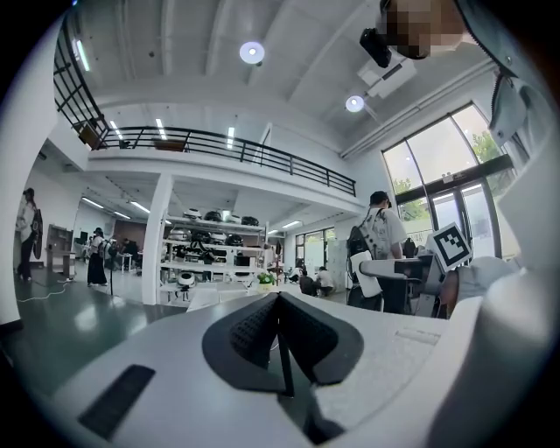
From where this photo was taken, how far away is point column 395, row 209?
300.8 cm
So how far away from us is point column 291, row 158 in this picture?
325.7 cm
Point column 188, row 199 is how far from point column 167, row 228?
318.9 cm
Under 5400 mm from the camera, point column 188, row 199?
Yes
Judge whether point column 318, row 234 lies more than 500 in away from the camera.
No
